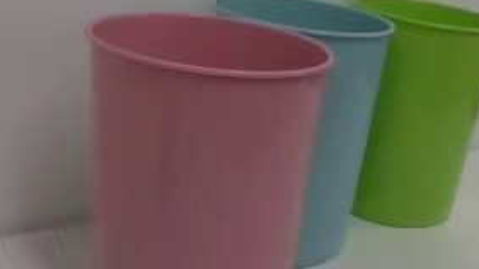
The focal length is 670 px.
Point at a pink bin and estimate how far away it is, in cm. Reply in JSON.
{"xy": [205, 193], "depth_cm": 41.7}
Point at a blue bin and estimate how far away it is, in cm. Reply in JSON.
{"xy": [336, 125], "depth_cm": 57.3}
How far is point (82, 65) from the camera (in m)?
0.591
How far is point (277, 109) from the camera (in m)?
0.406
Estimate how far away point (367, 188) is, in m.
0.720
